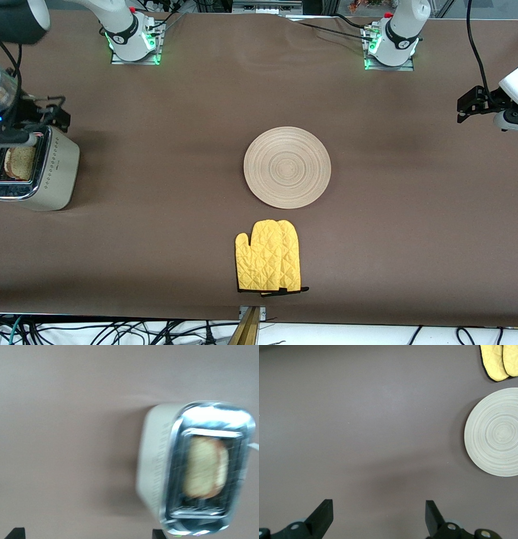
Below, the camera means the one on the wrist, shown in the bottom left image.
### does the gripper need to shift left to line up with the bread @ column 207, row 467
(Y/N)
N

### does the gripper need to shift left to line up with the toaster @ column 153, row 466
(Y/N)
N

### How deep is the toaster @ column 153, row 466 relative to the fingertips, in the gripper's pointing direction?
around 0.28 metres

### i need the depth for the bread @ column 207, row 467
around 0.38 metres

